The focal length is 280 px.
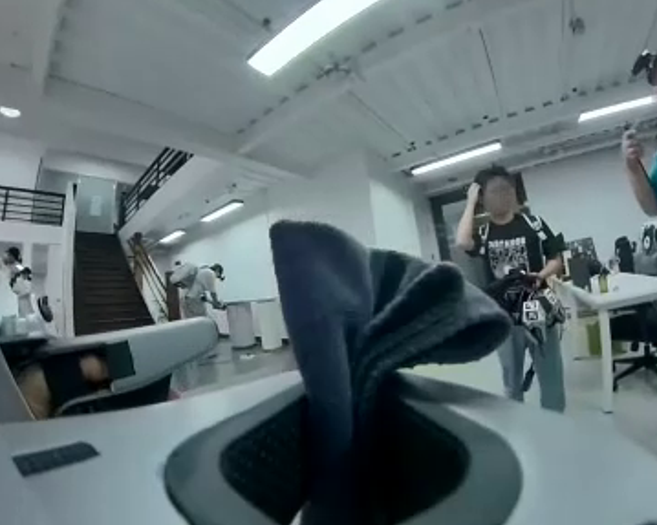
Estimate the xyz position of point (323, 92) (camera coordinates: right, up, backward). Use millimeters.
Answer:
(-63, 1480, -2123)

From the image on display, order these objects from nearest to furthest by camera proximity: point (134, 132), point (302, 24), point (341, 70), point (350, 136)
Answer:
point (302, 24)
point (341, 70)
point (134, 132)
point (350, 136)

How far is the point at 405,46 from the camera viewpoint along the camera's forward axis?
1.620 metres

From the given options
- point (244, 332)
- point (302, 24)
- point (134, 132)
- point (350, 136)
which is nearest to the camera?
point (302, 24)

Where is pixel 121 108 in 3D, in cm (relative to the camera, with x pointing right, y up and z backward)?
(-192.5, 134.6, -195.8)

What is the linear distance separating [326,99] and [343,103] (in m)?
0.451

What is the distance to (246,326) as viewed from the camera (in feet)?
14.121

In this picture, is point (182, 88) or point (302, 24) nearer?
point (302, 24)

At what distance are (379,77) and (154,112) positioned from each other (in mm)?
2204

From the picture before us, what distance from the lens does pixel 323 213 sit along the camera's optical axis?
12.594ft

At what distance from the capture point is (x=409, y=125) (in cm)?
304.0

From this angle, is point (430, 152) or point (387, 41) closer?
point (387, 41)

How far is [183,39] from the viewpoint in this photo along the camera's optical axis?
1.494m

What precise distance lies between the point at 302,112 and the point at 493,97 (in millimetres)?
2181

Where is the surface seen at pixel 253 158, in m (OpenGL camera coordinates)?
(-0.939, 1.272, -3.179)

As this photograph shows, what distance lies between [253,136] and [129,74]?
1.368m

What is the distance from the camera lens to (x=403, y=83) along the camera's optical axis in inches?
89.07

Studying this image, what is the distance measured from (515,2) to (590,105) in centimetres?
231.3

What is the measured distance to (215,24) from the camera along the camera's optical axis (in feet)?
4.673

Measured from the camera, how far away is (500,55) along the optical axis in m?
1.814

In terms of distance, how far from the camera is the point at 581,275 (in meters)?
1.781

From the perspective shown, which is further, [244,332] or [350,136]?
[244,332]

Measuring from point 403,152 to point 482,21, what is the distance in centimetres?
251.6
